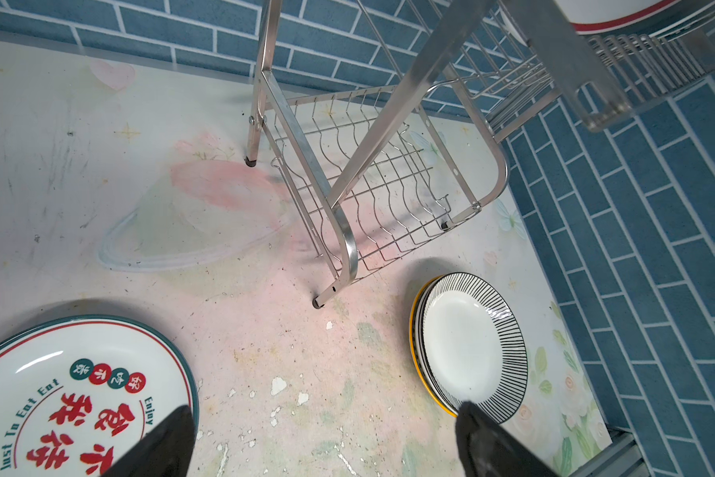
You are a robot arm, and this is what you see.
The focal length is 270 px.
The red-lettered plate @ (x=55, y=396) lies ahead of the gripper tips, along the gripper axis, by 106 millimetres.
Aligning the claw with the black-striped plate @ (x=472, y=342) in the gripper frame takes 237 millimetres to the right and 224 millimetres down.
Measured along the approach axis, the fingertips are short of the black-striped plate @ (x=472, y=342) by 262 millimetres.
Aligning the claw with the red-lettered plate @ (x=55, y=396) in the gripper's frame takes 253 millimetres to the left and 134 millimetres down.
